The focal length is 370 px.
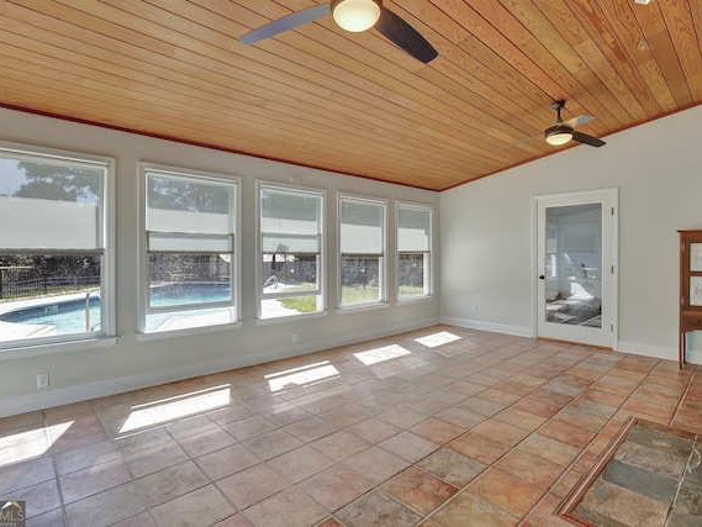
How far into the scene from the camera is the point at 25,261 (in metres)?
3.16

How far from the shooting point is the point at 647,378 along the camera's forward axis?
4096 mm

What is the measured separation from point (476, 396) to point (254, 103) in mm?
3417

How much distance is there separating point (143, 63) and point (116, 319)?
2.33 m

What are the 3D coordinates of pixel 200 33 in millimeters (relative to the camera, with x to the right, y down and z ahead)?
(-993, -1511, 2420)

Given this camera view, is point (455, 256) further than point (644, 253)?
Yes

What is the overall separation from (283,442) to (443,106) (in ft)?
11.2

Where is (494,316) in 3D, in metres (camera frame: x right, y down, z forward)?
(2.42, 0.90, 6.38)

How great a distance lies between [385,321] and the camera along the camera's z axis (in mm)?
6111

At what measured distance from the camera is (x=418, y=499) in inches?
81.9

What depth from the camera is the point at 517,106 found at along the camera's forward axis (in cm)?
396

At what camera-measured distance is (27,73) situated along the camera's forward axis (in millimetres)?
2620

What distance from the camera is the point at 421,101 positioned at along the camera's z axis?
12.0ft

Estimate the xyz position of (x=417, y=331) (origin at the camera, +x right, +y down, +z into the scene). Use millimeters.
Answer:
(1142, 1169, 6442)

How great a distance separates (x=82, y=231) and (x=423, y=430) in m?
3.51

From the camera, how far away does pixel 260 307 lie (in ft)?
15.1

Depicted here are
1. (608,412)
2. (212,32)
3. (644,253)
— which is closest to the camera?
(212,32)

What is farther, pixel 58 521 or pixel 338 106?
pixel 338 106

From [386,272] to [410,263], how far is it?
0.72 meters

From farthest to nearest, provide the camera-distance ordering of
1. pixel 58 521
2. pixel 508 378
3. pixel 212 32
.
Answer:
pixel 508 378, pixel 212 32, pixel 58 521

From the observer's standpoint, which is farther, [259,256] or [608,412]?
[259,256]

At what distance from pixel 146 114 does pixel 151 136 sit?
0.43m

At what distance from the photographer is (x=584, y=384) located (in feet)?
12.9
